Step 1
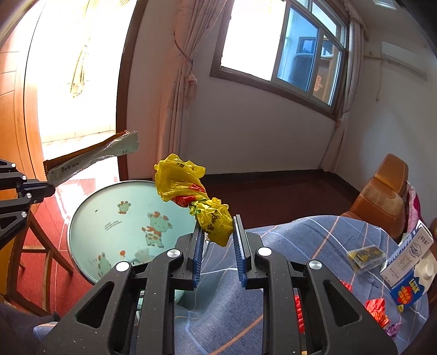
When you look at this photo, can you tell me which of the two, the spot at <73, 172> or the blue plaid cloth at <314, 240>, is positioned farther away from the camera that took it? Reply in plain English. The blue plaid cloth at <314, 240> sits farther back.
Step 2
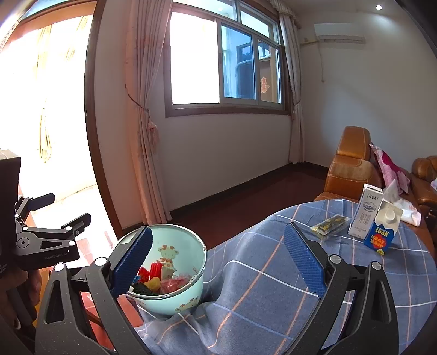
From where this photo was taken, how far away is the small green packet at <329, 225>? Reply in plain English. Its depth is about 339 mm.
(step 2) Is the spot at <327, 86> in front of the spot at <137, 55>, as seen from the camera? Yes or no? no
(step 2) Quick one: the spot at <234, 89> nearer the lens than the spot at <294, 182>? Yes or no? yes
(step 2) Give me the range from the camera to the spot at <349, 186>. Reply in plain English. Looks like 871 mm.
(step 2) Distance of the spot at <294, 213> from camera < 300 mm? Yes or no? no
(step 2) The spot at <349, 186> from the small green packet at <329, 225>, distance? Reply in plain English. Around 811 mm, point to point.
